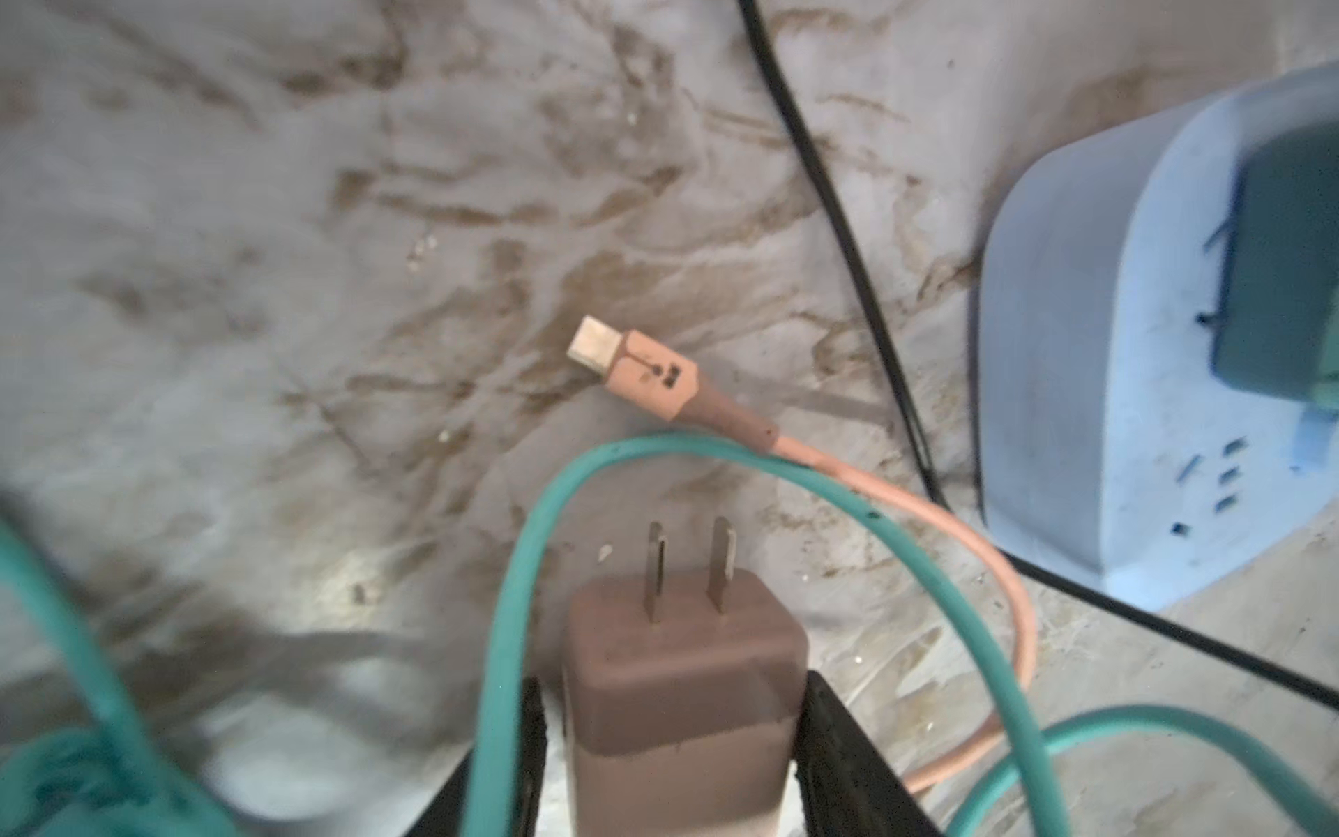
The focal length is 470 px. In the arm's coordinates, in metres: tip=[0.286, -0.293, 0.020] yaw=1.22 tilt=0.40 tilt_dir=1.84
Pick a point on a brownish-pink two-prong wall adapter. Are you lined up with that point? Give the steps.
Brownish-pink two-prong wall adapter: at (684, 674)
Going straight down, the gripper lands at: (662, 701)
Error right in the image ≈ 0.000 m
Error up in the image ≈ 0.018 m
Image right, in the arm's axes = (cos(yaw), sin(yaw)) = (cos(1.22), sin(1.22)) = (0.344, 0.939)
Image up, in the arm's axes = (-sin(yaw), cos(yaw)) = (-0.939, 0.344)
Move = error right * image right + error up * image up = 0.000 * (0.344, 0.939) + 0.018 * (-0.939, 0.344) = (-0.017, 0.006) m
Goal = tip + move = (0.286, -0.293) + (-0.017, 0.006) = (0.269, -0.287) m
Distance to move = sqrt((-0.017)^2 + 0.006^2) = 0.018 m
Lined up (within 0.02 m)? 0.018 < 0.02, so yes
